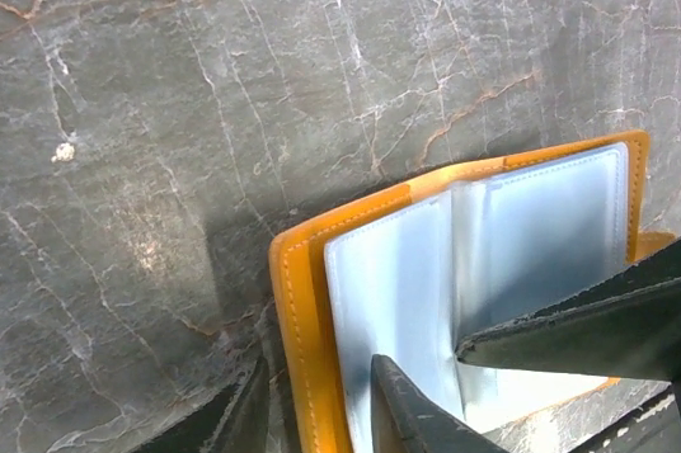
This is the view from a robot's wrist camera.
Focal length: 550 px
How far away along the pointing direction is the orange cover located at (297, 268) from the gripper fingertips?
That'd be 16 mm.

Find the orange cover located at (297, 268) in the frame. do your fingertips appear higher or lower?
In the frame, the fingertips appear lower than the orange cover located at (297, 268).

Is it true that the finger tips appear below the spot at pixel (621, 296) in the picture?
Yes.

